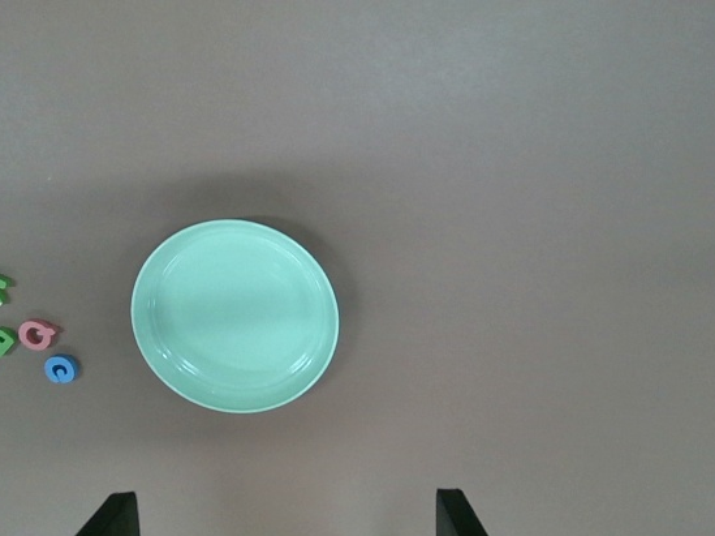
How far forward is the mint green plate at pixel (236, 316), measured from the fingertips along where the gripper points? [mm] Approx. 344 millimeters.
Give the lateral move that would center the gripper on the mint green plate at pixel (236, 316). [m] 0.070 meters left, more or less.
